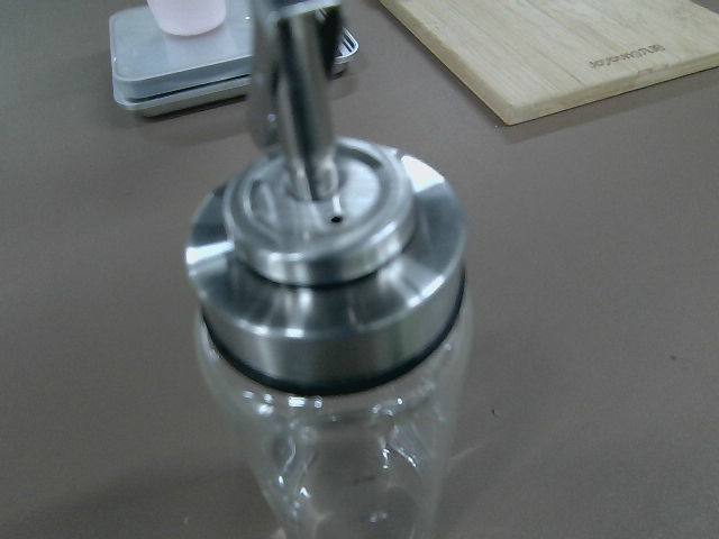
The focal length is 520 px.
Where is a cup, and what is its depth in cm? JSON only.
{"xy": [181, 17], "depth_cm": 41.3}
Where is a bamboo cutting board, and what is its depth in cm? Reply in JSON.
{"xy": [537, 58], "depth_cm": 41.9}
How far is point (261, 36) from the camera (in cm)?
6.8
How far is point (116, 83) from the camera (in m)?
0.399
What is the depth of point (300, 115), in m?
0.075
